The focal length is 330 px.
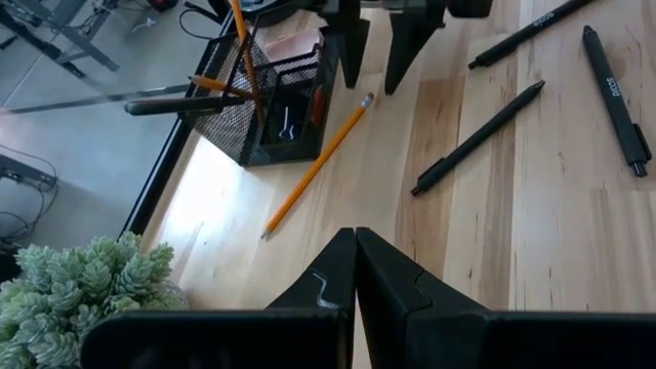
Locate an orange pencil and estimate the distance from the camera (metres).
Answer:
[240,23], 0.328 metres

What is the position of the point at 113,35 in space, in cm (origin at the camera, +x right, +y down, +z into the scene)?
(-222.3, -156.1, 336.6)

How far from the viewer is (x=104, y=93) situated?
9.531ft

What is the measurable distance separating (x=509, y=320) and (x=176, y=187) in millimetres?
446

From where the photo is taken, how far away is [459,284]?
0.778ft

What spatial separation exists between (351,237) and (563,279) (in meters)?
0.193

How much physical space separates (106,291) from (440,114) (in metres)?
0.305

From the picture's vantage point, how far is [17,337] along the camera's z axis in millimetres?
215

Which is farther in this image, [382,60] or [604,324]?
[382,60]

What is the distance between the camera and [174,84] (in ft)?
8.071

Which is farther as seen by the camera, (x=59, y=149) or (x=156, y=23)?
(x=156, y=23)

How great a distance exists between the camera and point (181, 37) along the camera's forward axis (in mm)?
2791

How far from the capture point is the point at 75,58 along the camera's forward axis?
3.301 m

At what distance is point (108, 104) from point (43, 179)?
30.06 inches

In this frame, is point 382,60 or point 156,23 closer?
point 382,60

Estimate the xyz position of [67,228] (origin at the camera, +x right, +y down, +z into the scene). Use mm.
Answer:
(-1717, 264, 2143)

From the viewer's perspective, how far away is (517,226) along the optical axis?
0.239 m

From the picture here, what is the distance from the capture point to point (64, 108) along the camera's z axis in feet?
10.130
